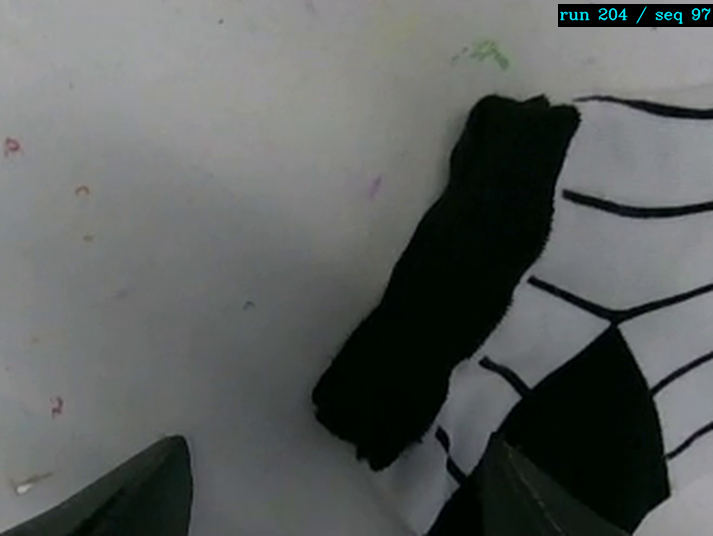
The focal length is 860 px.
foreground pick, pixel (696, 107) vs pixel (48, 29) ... Pixel (48, 29).
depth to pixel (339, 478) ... 0.162 metres.
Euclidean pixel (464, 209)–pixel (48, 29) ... 0.073 metres.
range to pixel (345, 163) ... 0.147 metres.
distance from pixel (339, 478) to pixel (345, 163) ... 0.060 metres.
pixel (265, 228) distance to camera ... 0.146 metres.
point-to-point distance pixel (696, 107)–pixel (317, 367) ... 0.087 metres.
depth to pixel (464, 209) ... 0.152 metres.
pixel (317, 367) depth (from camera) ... 0.155 metres.
